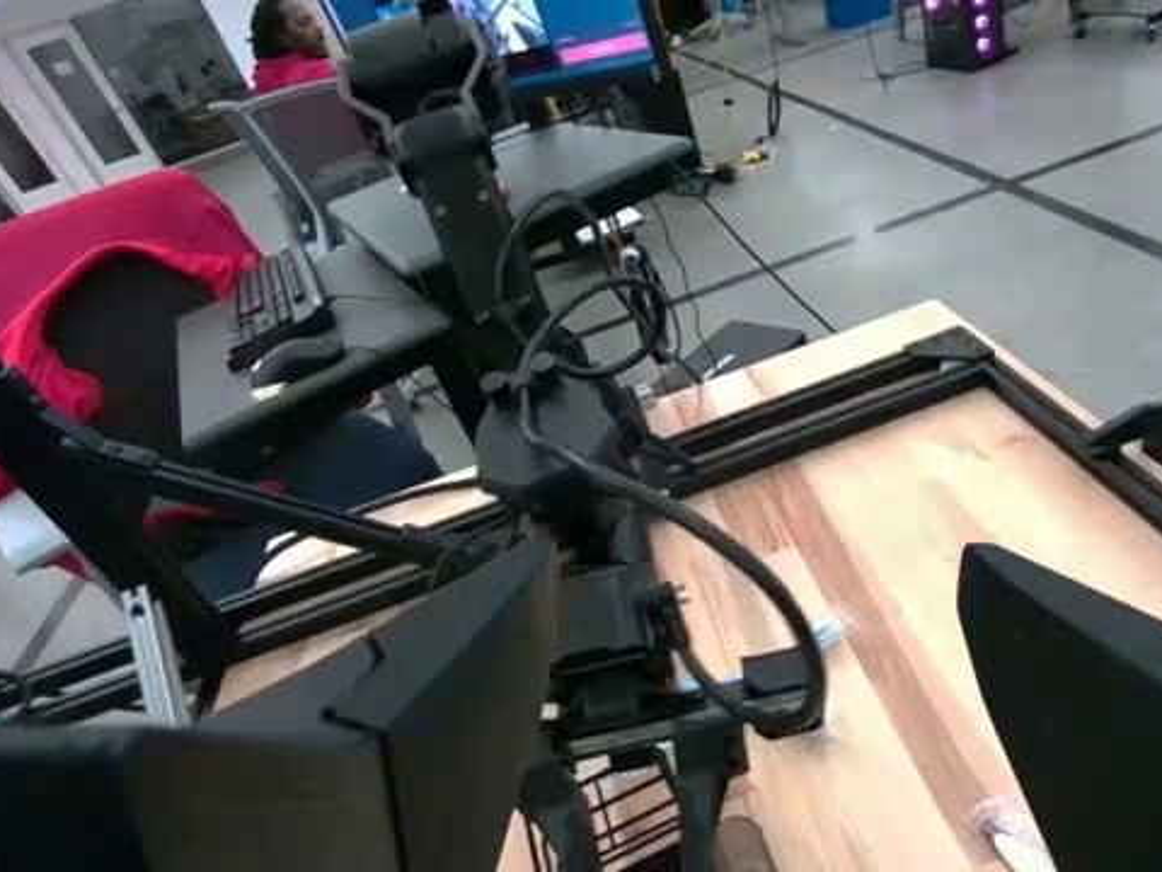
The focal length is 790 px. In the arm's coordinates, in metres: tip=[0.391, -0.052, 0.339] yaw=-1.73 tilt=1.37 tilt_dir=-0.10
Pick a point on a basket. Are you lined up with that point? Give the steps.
Basket: pixel (640, 812)
Going straight down, the gripper lands: below the image
Offset right in the image ~ -0.130 m
Offset up in the image ~ 0.185 m
Image right, in the arm's axes = (cos(yaw), sin(yaw)) = (cos(-1.73), sin(-1.73)) = (-0.159, -0.987)
Image up, in the arm's axes = (-sin(yaw), cos(yaw)) = (0.987, -0.159)
Move = offset right * image right + offset up * image up = -0.130 * (-0.159, -0.987) + 0.185 * (0.987, -0.159) = (0.203, 0.099) m
Target = tip + move = (0.391, -0.052) + (0.203, 0.099) = (0.594, 0.047) m
Distance to move = sqrt(0.203**2 + 0.099**2) = 0.226 m
Lined up (within 0.02 m)? 0.226 >= 0.02, so no
